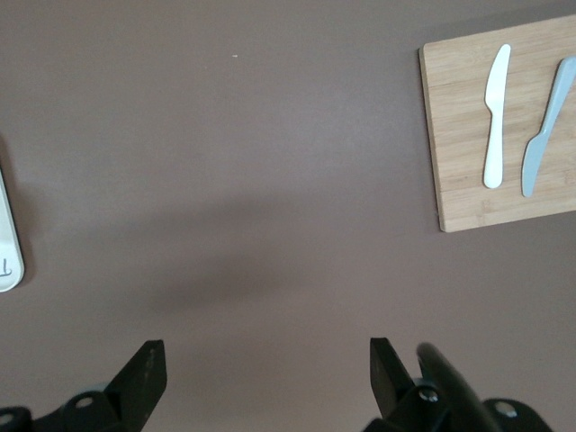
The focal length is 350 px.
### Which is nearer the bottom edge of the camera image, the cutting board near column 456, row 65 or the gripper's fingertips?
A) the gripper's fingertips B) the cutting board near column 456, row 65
A

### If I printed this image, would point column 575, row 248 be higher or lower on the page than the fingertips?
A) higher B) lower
A

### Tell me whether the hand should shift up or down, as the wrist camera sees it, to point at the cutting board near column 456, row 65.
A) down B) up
B

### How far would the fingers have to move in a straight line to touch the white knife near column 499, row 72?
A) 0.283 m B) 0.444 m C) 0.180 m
B

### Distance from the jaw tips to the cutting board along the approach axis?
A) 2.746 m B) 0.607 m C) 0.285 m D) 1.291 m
C

